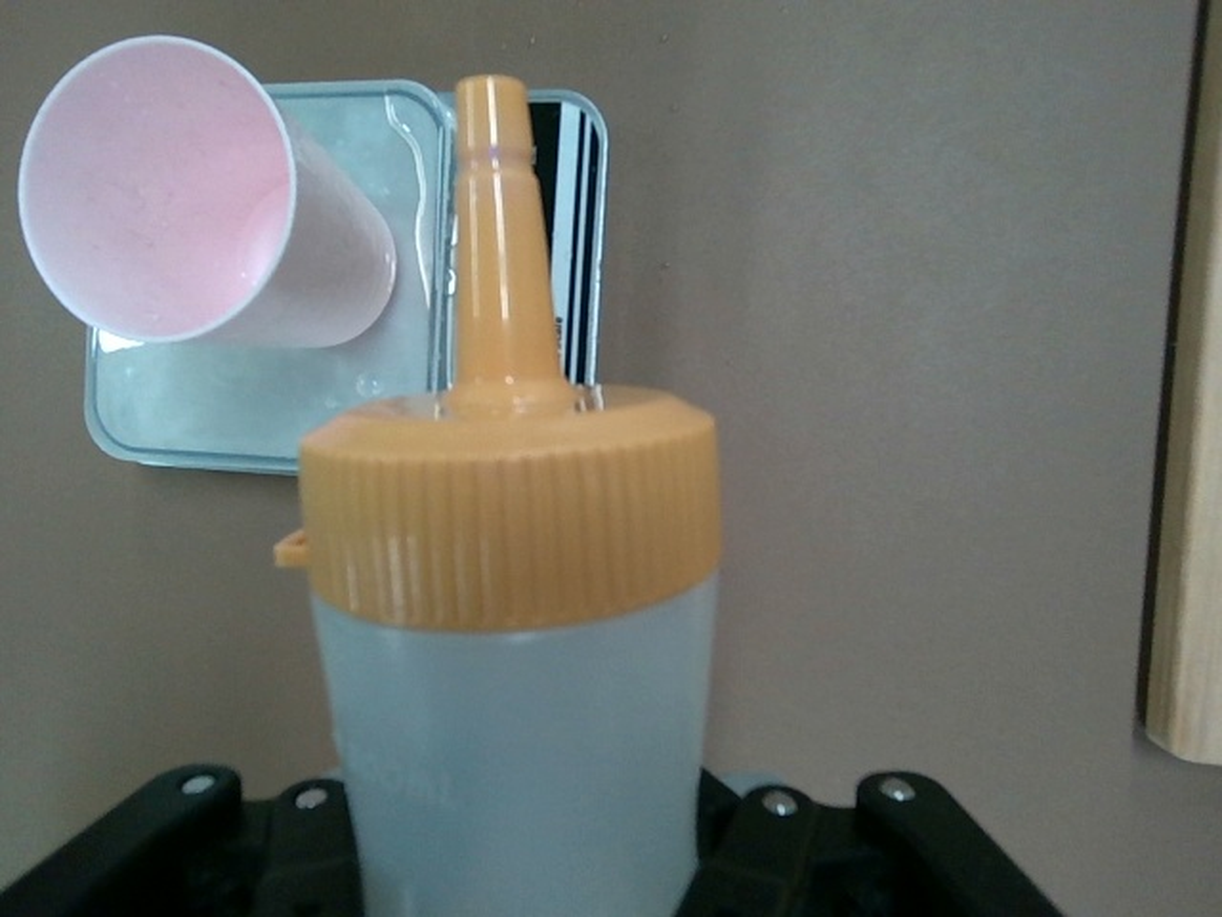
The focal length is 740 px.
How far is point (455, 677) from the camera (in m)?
0.071
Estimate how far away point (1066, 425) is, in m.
0.261
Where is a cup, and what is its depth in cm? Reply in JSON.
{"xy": [188, 218], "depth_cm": 23.2}
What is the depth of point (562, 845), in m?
0.077
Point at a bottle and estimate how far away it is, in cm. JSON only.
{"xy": [506, 543], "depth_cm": 6.8}
